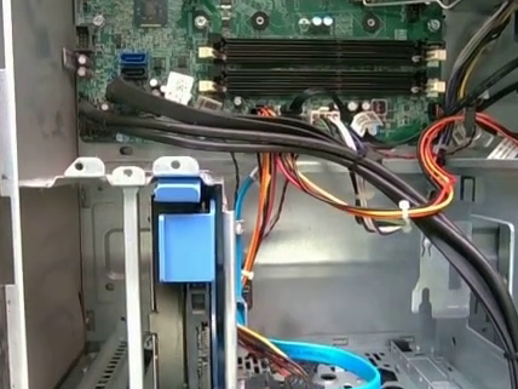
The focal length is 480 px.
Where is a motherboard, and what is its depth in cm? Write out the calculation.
Pixel: (241, 18)
Endpoints: (76, 22), (443, 22)
Size in the image = 443 - 76 = 367 px
True size ~ 24.4 cm
Distance from the camera = focal length * true size / size in the image = 480 * 24.4 / 367 = 31.9 cm
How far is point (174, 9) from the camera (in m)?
0.312
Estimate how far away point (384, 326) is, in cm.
35.6
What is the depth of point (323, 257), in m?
0.350
